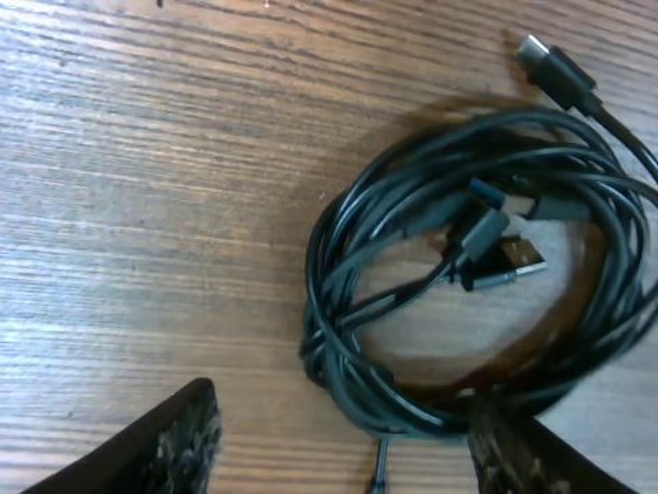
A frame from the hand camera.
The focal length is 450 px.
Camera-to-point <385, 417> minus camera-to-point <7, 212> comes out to 2.8 cm.
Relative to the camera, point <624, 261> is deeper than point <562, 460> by 8.4 cm.
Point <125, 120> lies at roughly 11.9 cm from the camera.
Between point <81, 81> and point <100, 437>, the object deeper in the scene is point <100, 437>.
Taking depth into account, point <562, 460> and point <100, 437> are 15.1 cm apart.
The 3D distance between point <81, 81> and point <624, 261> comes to 17.2 cm.
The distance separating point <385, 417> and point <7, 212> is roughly 13.1 cm.
